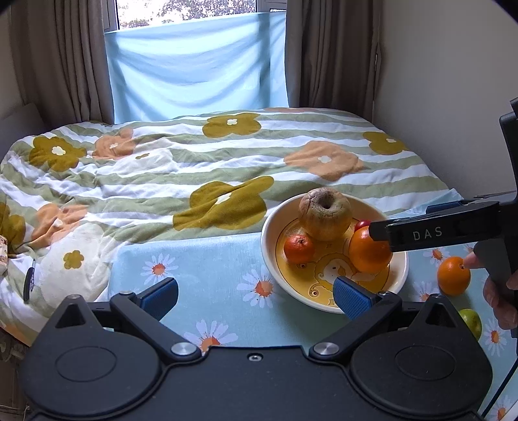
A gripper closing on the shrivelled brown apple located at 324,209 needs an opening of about 69 mm.
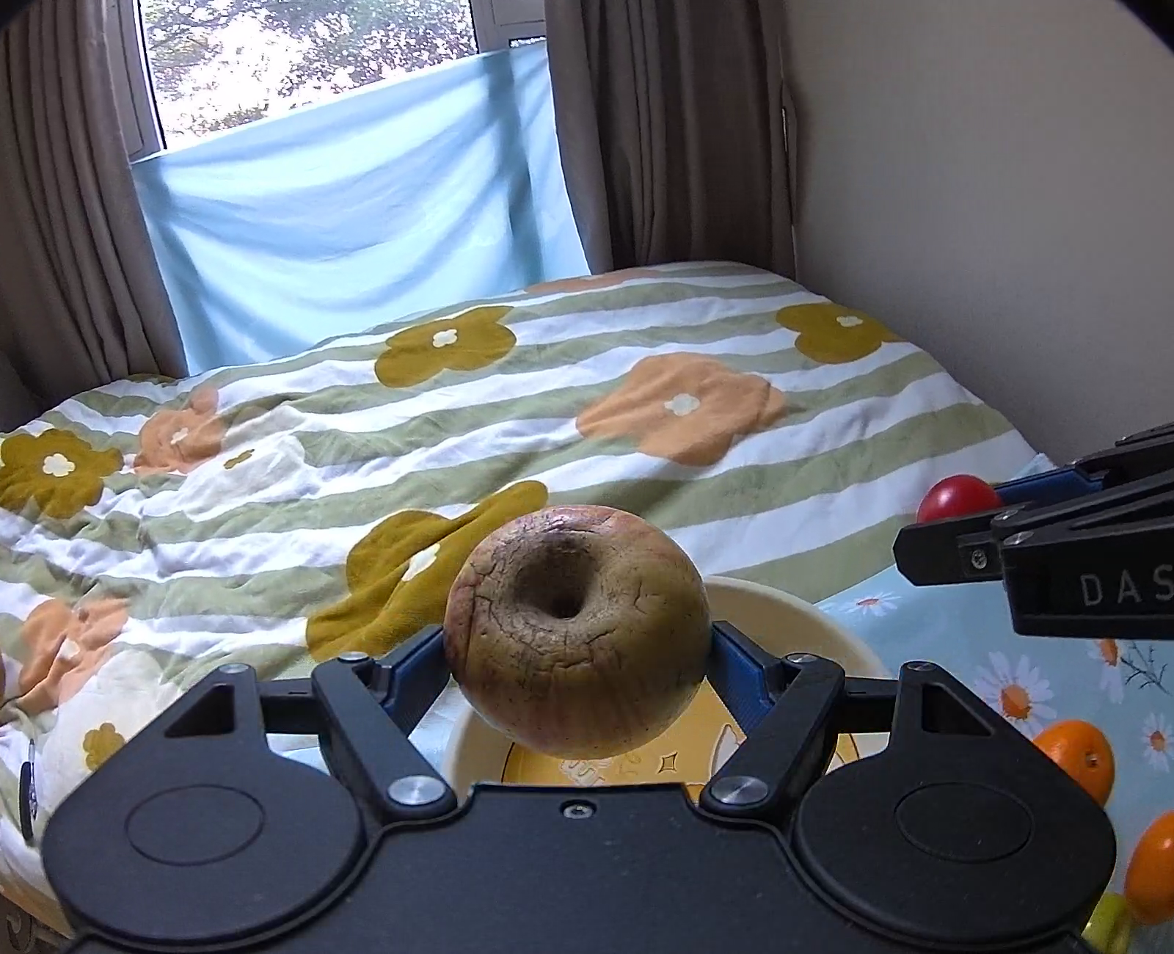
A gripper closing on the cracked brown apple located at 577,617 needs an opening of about 63 mm.
